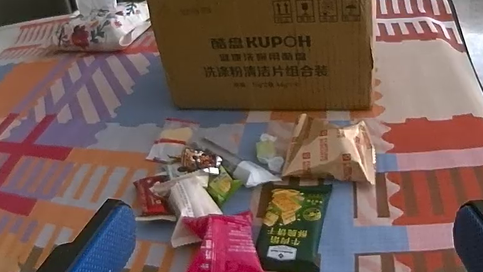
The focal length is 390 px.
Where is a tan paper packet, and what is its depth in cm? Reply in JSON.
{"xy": [322, 148], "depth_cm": 32.8}
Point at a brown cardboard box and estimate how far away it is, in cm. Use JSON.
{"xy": [256, 29], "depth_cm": 37.2}
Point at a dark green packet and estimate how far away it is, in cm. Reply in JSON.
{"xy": [287, 242], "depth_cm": 26.8}
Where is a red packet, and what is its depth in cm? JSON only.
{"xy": [225, 262], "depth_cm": 24.3}
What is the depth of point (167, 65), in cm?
41.1
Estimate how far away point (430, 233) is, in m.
0.271
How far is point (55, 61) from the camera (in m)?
0.618
